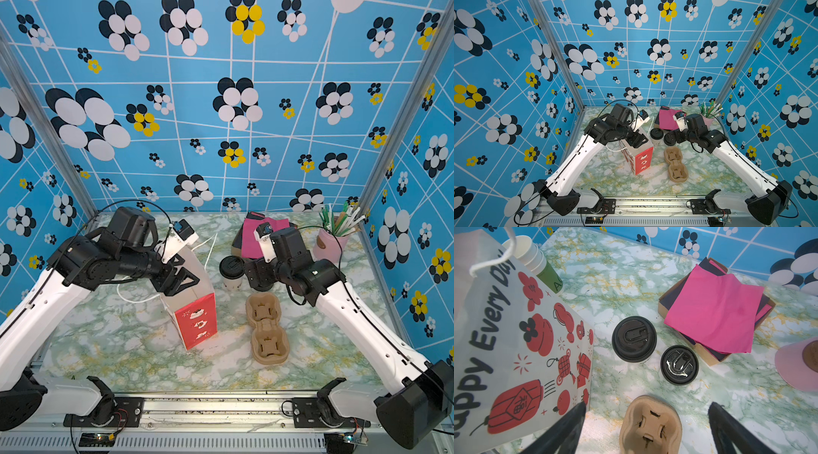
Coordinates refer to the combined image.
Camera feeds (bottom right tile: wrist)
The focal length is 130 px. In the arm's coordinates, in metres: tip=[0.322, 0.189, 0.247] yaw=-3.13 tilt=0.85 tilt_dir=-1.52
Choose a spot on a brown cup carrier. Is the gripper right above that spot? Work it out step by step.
Brown cup carrier: pixel (651, 425)
Going straight down, the gripper lands at: (649, 398)
Offset right in the image: about 0.001 m
Offset up in the image: about -0.049 m
Image right, in the arm's axes = (cos(yaw), sin(yaw)) = (cos(-3.13), sin(-3.13)) = (-1.000, -0.012)
Image up, in the arm's axes = (-sin(yaw), cos(yaw)) = (0.012, -1.000)
Move = offset right * image right + offset up * image up = 0.001 * (-1.000, -0.012) + (-0.049) * (0.012, -1.000) = (-0.002, 0.049) m
Target = tip + move = (0.322, 0.189) + (-0.002, 0.049) = (0.320, 0.238) m
Length of the move = sqrt((-0.002)^2 + 0.049^2) = 0.049 m
Lined up (within 0.02 m)? 0.049 >= 0.02, so no
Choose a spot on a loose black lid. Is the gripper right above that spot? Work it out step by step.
Loose black lid: pixel (680, 364)
Going straight down, the gripper lands at: (649, 398)
Offset right in the image: about 0.070 m
Offset up in the image: about 0.065 m
Image right, in the arm's axes = (cos(yaw), sin(yaw)) = (cos(-3.13), sin(-3.13)) = (-1.000, -0.012)
Image up, in the arm's axes = (-sin(yaw), cos(yaw)) = (0.012, -1.000)
Move = offset right * image right + offset up * image up = 0.070 * (-1.000, -0.012) + 0.065 * (0.012, -1.000) = (-0.069, -0.066) m
Target = tip + move = (0.322, 0.189) + (-0.069, -0.066) = (0.253, 0.123) m
Length of the move = sqrt((-0.069)^2 + (-0.066)^2) = 0.095 m
Lined up (within 0.02 m)? 0.095 >= 0.02, so no
